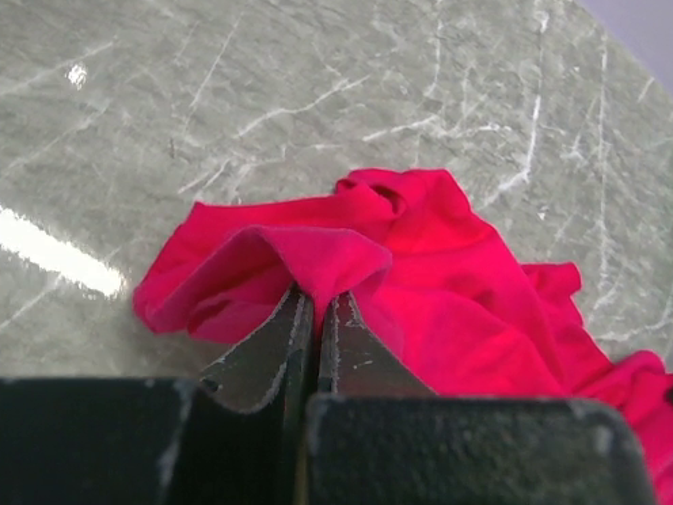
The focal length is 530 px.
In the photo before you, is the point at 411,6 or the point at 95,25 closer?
the point at 95,25

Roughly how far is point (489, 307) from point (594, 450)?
1.221 ft

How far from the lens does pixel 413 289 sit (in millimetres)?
362

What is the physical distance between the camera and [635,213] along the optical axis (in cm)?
56.5

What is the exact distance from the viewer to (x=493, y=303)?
0.390 metres

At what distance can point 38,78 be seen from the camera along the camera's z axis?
303 millimetres

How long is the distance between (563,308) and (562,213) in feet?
0.355

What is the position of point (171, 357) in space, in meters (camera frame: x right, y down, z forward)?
(-0.095, 0.061, 0.312)

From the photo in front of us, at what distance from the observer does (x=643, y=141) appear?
0.602 metres

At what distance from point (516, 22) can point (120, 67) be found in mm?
397

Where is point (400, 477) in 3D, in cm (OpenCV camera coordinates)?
(0.4, 1.3, 3.1)

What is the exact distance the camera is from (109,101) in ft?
1.049

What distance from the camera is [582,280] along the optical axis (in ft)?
1.645

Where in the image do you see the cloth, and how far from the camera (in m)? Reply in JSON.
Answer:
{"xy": [457, 292], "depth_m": 0.381}

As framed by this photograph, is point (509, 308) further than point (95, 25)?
Yes

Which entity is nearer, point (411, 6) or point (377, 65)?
point (377, 65)

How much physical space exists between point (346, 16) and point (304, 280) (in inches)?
13.76

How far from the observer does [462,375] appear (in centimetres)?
37.0
